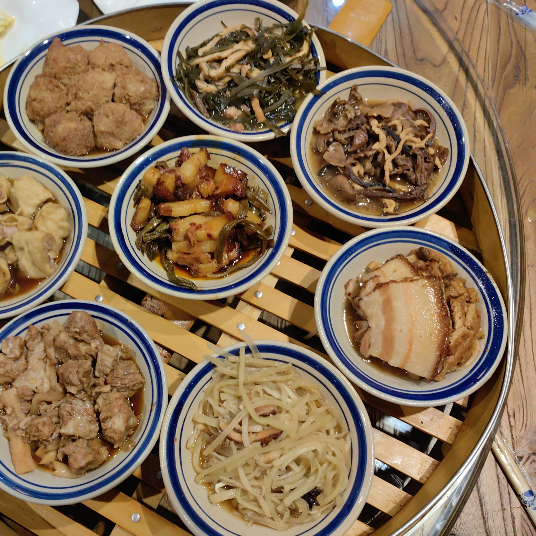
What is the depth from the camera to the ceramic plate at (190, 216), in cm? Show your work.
Edge pixels: (108, 216), (292, 217)
Actual size across the view ≈ 16.7 cm
Apparent size = √((292 - 108)² + (217 - 216)²) = 184 px
Focal length ≈ 560 px
Distance = focal length × actual size / apparent size = 560 × 16.7 / 184 = 50.8 cm
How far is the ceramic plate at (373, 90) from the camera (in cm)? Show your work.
Edge pixels: (290, 146), (469, 146)
Actual size across the view ≈ 16.8 cm
Apparent size = 469 - 290 = 179 px
Distance = focal length × actual size / apparent size = 560 × 16.8 / 179 = 52.6 cm
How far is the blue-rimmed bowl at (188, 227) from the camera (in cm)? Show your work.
Edge pixels: (108, 217), (292, 217)
Actual size across the view ≈ 16.7 cm
Apparent size = 292 - 108 = 184 px
Distance = focal length × actual size / apparent size = 560 × 16.7 / 184 = 50.8 cm
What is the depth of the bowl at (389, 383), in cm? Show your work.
Edge pixels: (314, 316), (507, 316)
Actual size across the view ≈ 16.8 cm
Apparent size = 507 - 314 = 193 px
Distance = focal length × actual size / apparent size = 560 × 16.8 / 193 = 48.7 cm
